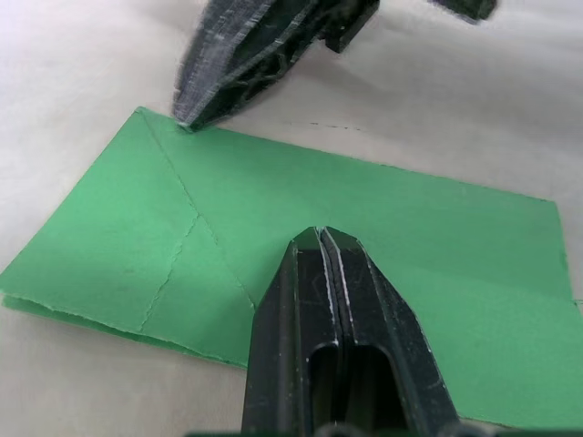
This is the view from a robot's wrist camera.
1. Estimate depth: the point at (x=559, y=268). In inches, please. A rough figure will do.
4
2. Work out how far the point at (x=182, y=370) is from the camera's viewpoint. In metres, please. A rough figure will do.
0.08
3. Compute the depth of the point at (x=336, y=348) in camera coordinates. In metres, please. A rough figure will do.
0.06
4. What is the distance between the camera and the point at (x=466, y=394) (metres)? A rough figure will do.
0.08
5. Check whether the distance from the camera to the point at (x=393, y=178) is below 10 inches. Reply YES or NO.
YES
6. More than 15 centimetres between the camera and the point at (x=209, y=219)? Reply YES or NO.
NO
